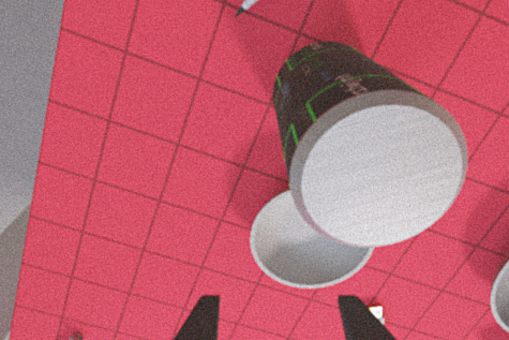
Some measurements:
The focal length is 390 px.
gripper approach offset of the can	1.3 inches
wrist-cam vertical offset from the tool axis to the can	1.5 inches up
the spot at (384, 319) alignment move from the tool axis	4.3 inches to the right, then 7.2 inches down
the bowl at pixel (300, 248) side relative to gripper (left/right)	right
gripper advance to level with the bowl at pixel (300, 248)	5.7 inches
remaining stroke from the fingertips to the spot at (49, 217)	6.0 inches
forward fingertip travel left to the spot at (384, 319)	5.8 inches
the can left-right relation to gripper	right
